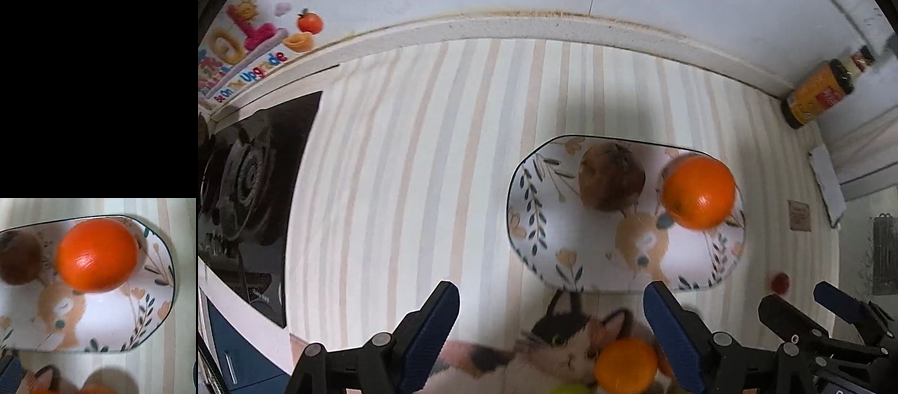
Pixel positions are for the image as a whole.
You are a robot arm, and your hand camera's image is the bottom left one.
Could you tell me the width of the big orange seen at [97, 254]?
8.2 cm
